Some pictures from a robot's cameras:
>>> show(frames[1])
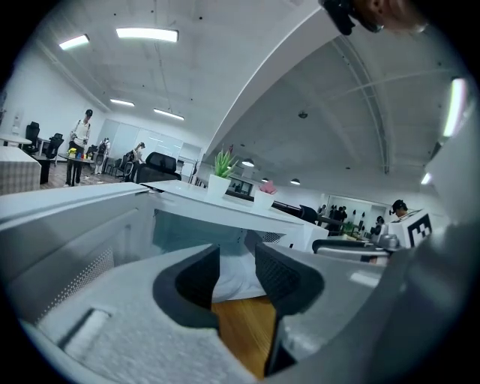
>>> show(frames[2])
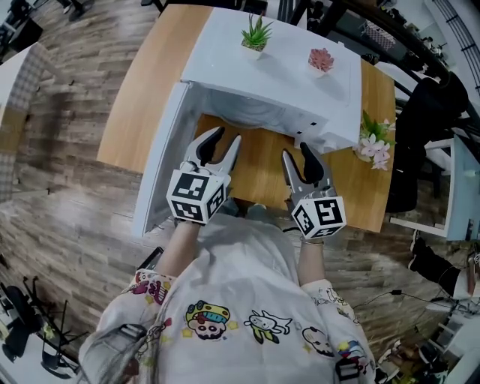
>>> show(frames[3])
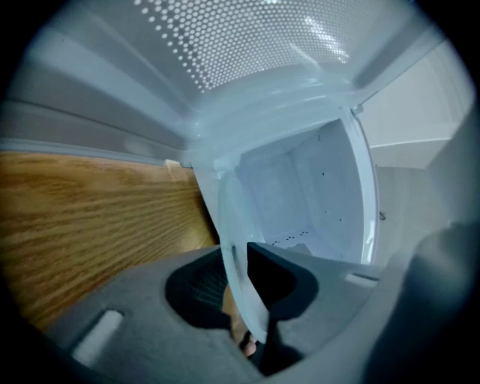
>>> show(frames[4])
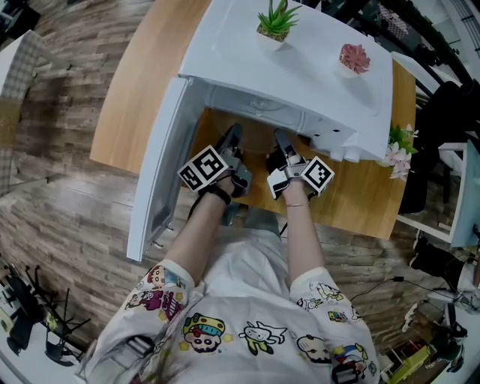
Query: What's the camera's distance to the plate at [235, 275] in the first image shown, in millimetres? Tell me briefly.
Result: Estimated at 282mm.
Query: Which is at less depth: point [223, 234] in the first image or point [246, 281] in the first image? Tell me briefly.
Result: Point [246, 281] in the first image.
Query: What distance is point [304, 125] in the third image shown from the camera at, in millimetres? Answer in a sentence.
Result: It's roughly 114mm from the lens.
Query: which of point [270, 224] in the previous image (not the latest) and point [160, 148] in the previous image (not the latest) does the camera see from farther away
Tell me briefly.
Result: Looks like point [270, 224] in the previous image (not the latest).
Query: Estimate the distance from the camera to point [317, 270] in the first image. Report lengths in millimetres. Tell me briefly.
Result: Close to 45mm.
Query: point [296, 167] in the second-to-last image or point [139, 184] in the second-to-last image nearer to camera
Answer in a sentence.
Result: Point [139, 184] in the second-to-last image is closer to the camera.
